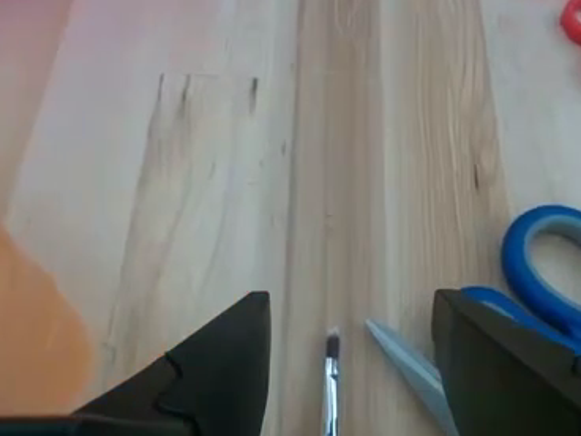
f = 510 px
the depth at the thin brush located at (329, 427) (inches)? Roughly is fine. 6 in
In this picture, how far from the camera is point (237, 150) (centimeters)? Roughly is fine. 19 cm
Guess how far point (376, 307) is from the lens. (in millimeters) 163 mm
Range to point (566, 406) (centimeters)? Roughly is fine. 6 cm
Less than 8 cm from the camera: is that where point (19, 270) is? no
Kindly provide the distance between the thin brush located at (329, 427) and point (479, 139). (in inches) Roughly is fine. 5 in
